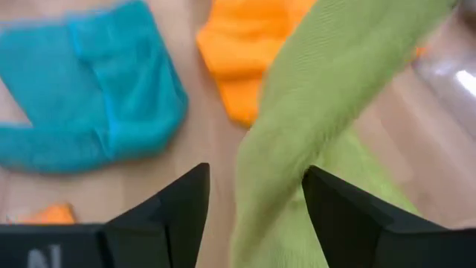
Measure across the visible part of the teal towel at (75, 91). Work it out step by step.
True span ~ 16.7 cm
Edges: (17, 102), (176, 74)
Span in the image = sqrt((176 - 17)**2 + (102 - 74)**2) = 161 px
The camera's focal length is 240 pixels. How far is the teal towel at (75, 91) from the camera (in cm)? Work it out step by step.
Depth = focal length * true span / span in the image = 240 * 16.7 / 161 = 24.9 cm
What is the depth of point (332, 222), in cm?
8.1
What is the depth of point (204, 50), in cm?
28.4
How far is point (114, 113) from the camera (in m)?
0.245
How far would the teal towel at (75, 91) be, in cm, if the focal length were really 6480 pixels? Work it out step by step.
Depth = focal length * true span / span in the image = 6480 * 16.7 / 161 = 672.1 cm
